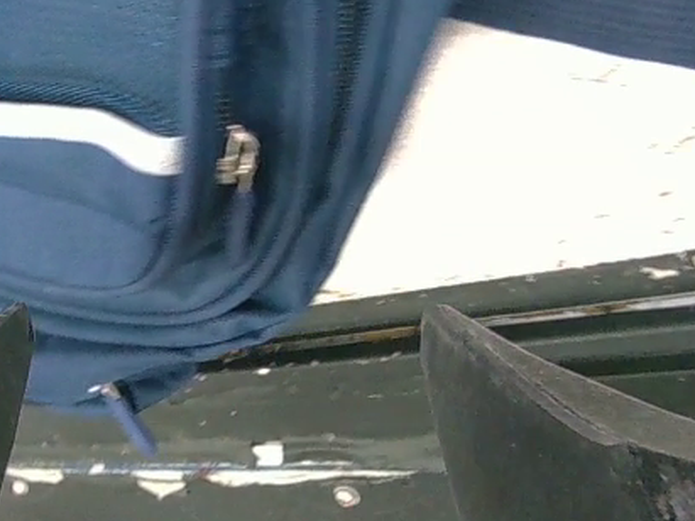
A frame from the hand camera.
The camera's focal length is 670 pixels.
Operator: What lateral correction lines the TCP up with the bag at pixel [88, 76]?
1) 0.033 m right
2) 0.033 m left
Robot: 2)
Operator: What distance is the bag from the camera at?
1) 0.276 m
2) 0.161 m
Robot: 2)
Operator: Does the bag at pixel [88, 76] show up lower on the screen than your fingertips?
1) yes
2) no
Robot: 2)
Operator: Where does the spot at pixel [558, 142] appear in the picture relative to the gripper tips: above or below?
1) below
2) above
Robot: 2)
